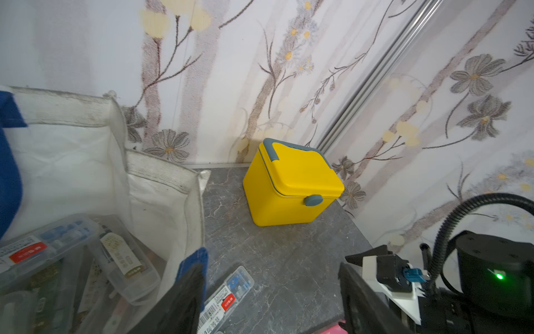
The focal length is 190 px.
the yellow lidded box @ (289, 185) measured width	246 mm
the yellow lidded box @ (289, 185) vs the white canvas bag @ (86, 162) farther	The yellow lidded box
